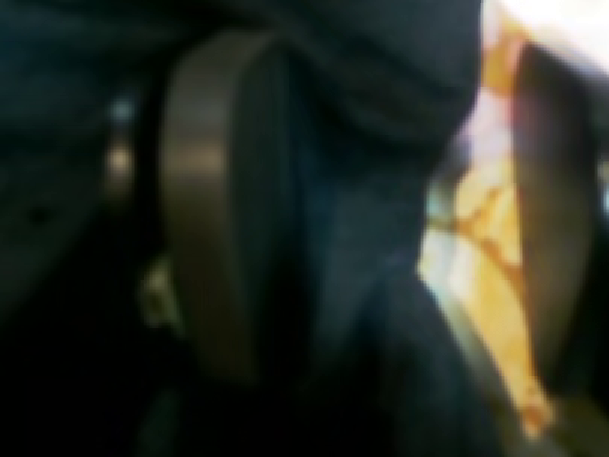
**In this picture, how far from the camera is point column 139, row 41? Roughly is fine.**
About 10 centimetres.

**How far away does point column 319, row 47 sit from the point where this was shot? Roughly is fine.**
About 10 centimetres.

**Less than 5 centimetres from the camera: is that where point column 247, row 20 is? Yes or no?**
No.

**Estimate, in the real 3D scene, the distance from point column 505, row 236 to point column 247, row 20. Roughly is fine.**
About 4 centimetres.

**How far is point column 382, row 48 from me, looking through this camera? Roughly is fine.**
About 9 centimetres.

